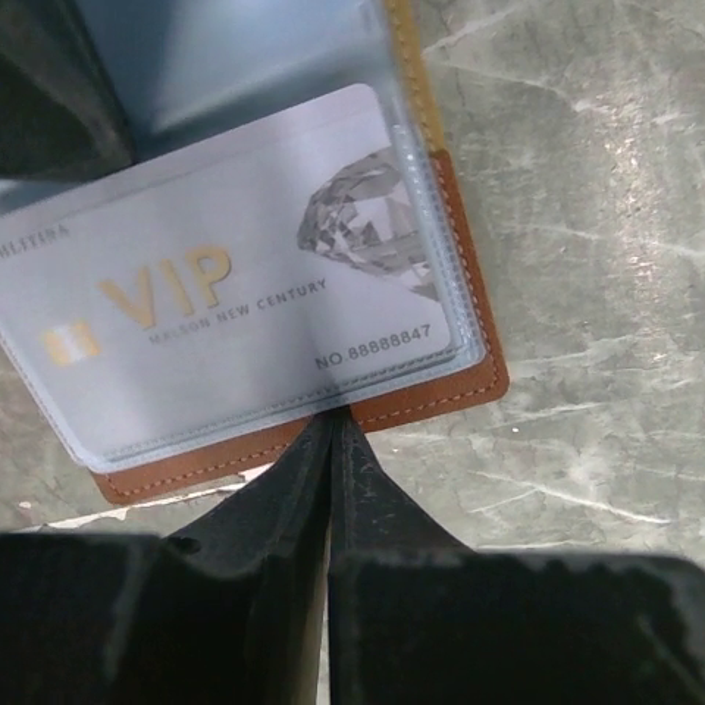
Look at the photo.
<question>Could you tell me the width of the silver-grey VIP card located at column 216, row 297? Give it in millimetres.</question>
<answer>about 59 millimetres</answer>
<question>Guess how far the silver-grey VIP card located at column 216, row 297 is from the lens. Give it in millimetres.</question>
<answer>about 128 millimetres</answer>
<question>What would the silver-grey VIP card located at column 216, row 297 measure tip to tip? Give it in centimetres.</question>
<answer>about 9.2 centimetres</answer>
